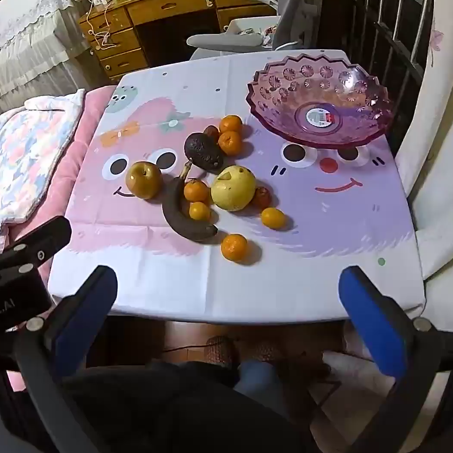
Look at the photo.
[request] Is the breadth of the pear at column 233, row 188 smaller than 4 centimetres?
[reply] no
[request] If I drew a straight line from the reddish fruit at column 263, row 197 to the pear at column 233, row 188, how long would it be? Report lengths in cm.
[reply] 5.2 centimetres
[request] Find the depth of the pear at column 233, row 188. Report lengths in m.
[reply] 0.375 metres
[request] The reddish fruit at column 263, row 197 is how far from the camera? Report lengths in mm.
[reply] 396 millimetres
